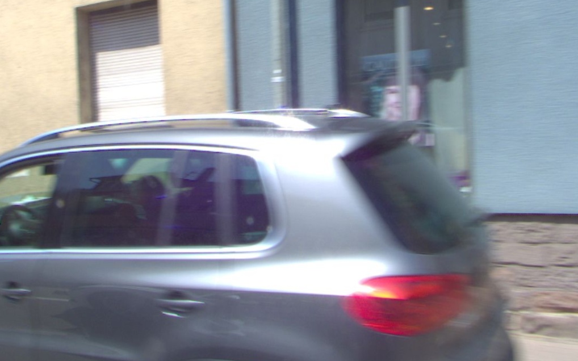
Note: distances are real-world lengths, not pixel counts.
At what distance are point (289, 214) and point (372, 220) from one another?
30 centimetres

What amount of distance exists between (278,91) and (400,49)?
1264mm

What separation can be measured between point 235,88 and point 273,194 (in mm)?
3167

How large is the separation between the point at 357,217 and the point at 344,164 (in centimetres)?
21

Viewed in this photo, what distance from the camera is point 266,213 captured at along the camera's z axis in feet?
6.95

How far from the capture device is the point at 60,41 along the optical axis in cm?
589

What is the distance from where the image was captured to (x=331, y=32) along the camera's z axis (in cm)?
485

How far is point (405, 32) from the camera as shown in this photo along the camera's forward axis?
4.84 metres

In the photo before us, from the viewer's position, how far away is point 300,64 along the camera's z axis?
4946mm

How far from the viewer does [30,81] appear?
6.08 metres

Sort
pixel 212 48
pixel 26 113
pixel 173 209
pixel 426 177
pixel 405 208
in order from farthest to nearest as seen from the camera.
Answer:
pixel 26 113
pixel 212 48
pixel 426 177
pixel 173 209
pixel 405 208

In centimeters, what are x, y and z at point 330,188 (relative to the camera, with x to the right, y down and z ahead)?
(15, 3, 210)

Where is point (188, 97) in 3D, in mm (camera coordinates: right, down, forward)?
(-985, -785, 5375)

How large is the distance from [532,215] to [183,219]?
10.2ft

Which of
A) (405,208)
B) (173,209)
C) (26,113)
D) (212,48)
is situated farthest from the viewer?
(26,113)

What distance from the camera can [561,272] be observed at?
14.4 feet

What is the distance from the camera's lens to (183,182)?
7.41 feet

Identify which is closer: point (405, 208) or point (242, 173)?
point (405, 208)

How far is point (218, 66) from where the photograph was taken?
525 cm

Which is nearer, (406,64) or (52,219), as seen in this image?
(52,219)

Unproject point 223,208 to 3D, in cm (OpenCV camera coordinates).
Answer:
(-26, 11, 221)

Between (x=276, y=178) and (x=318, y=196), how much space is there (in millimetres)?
174

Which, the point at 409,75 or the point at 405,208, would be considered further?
the point at 409,75
